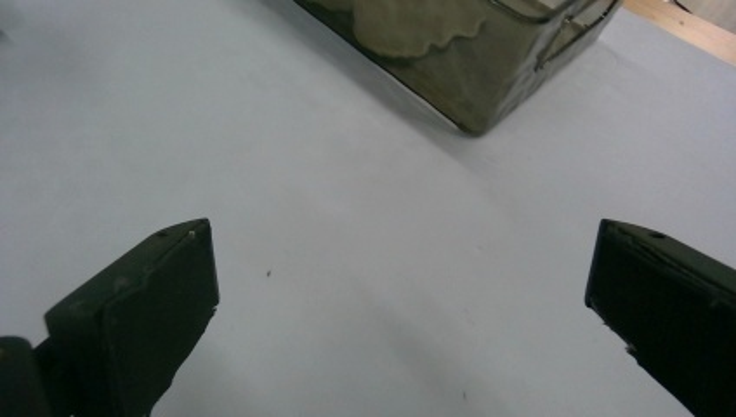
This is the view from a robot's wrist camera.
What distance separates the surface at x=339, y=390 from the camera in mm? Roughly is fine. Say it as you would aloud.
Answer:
one hundred fifty-two millimetres
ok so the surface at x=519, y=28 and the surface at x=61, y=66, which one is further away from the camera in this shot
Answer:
the surface at x=61, y=66
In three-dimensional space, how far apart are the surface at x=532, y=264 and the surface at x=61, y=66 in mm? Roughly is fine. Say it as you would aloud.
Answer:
two hundred ninety-one millimetres
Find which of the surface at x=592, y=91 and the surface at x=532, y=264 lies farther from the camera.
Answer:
the surface at x=592, y=91
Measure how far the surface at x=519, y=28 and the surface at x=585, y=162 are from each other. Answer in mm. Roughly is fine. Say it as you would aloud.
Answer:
one hundred one millimetres
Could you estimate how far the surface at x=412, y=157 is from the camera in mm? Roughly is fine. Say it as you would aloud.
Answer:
two hundred ten millimetres
